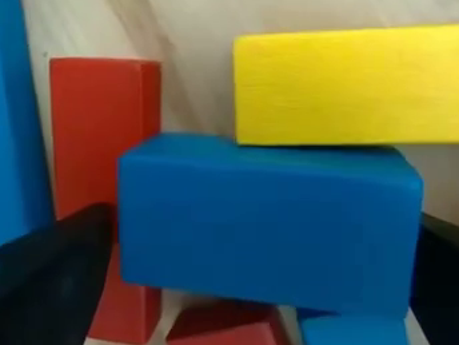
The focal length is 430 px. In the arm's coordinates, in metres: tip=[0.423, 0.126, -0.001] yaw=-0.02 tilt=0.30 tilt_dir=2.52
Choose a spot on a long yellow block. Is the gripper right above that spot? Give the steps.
Long yellow block: at (431, 84)
Going straight down, the gripper lands at: (255, 218)
Offset right in the picture ≈ 0.034 m
Offset up in the picture ≈ 0.035 m
Picture right, in the arm's axes = (cos(yaw), sin(yaw)) = (cos(-0.02), sin(-0.02)) = (1.000, -0.020)
Picture up, in the arm's axes = (-sin(yaw), cos(yaw)) = (0.020, 1.000)
Move = offset right × picture right + offset up × picture up = 0.034 × (1.000, -0.020) + 0.035 × (0.020, 1.000) = (0.035, 0.034) m
Goal = tip + move = (0.423, 0.126) + (0.035, 0.034) = (0.458, 0.160) m
Length of the move = √(0.035² + 0.034²) = 0.049 m
Lined up (within 0.02 m)? 0.049 ≥ 0.02, so no
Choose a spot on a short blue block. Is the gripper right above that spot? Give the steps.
Short blue block: at (270, 222)
Going straight down, the gripper lands at: (255, 218)
Offset right in the picture ≈ 0.007 m
Offset up in the picture ≈ 0.009 m
Picture right, in the arm's axes = (cos(yaw), sin(yaw)) = (cos(-0.02), sin(-0.02)) = (1.000, -0.020)
Picture up, in the arm's axes = (-sin(yaw), cos(yaw)) = (0.020, 1.000)
Move = offset right × picture right + offset up × picture up = 0.007 × (1.000, -0.020) + 0.009 × (0.020, 1.000) = (0.007, 0.009) m
Goal = tip + move = (0.423, 0.126) + (0.007, 0.009) = (0.430, 0.135) m
Length of the move = √(0.007² + 0.009²) = 0.011 m
Lined up (within 0.02 m)? 0.011 < 0.02, so yes
